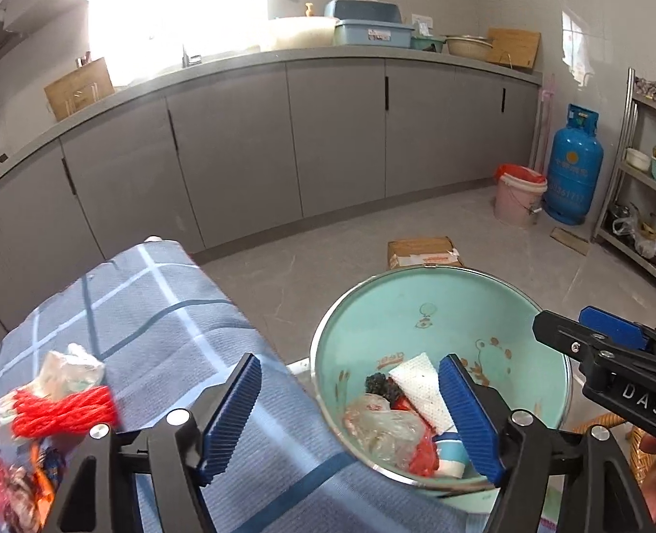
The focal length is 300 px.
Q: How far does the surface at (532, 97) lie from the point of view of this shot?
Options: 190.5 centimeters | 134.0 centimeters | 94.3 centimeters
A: 134.0 centimeters
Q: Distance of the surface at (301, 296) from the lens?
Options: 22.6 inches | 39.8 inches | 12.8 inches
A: 39.8 inches
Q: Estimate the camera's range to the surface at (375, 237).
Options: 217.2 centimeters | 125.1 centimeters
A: 125.1 centimeters
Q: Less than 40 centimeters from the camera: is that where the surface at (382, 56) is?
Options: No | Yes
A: No
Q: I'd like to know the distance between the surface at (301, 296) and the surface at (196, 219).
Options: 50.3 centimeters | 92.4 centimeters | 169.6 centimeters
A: 50.3 centimeters
